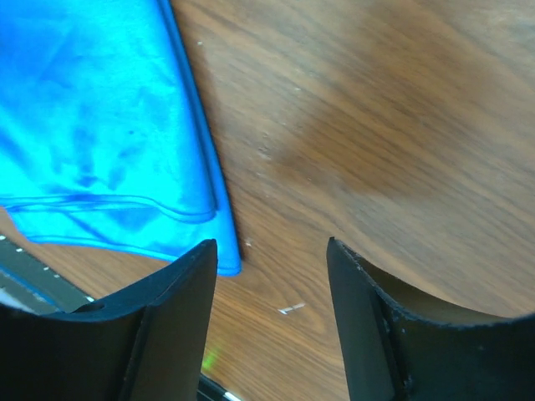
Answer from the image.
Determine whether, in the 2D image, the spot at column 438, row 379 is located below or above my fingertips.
below
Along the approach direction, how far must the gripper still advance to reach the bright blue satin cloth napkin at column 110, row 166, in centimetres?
8.4cm
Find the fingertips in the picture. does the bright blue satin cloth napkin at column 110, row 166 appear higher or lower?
higher
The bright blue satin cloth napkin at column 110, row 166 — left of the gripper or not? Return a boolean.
true
